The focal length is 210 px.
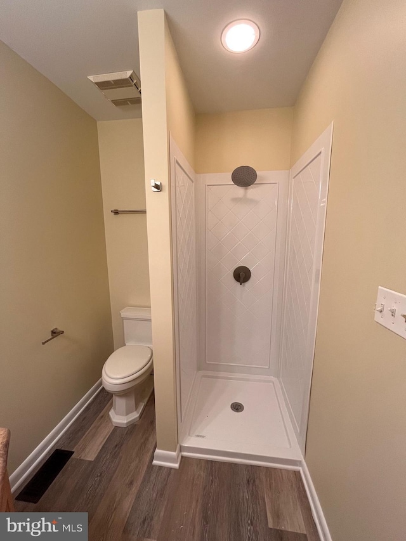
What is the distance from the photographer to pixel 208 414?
5.51ft

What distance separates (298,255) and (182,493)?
1.62 metres

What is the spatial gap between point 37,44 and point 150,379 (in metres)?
2.48

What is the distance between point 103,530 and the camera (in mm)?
1039

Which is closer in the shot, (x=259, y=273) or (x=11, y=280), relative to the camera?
(x=11, y=280)

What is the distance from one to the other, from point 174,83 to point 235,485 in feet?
7.67

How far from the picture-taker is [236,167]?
6.10ft

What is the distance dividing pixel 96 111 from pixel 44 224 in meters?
1.10

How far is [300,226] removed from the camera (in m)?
1.52

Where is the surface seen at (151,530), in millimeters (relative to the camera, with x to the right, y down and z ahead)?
(-254, 1276, 1045)

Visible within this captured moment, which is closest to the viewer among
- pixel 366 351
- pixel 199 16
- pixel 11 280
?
pixel 366 351

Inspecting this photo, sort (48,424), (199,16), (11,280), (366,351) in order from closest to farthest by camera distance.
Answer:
(366,351) < (199,16) < (11,280) < (48,424)

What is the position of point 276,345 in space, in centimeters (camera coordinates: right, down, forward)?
(71, 72, 205)

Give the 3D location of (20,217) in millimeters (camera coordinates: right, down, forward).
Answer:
(-1083, -316, 1265)

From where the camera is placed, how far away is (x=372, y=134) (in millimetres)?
723

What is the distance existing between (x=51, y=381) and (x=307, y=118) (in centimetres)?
247

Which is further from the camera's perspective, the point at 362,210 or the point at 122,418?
the point at 122,418

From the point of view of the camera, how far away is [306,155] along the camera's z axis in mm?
1369

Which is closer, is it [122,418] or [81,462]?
[81,462]

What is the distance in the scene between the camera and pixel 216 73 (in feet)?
4.47

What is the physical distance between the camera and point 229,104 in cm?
170

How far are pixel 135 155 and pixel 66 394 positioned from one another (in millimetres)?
2068

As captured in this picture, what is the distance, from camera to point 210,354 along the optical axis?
2166mm
